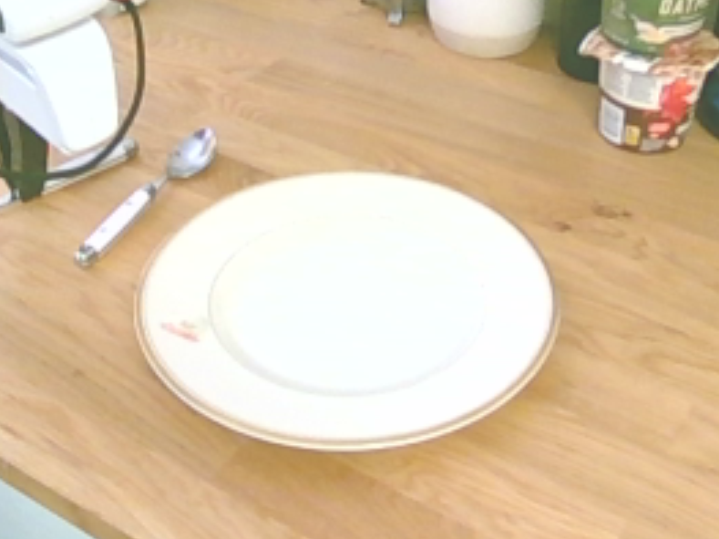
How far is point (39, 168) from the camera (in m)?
0.736
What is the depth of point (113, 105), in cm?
64.0
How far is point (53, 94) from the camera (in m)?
0.606
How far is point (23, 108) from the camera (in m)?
0.653
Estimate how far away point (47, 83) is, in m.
0.602
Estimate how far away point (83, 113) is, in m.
0.626
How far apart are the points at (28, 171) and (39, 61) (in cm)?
14.9
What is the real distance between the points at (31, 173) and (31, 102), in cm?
10.3
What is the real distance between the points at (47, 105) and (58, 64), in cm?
2.6
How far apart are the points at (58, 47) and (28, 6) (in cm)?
2.9
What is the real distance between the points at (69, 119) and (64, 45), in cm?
4.3
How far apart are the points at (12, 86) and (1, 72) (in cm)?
1.2
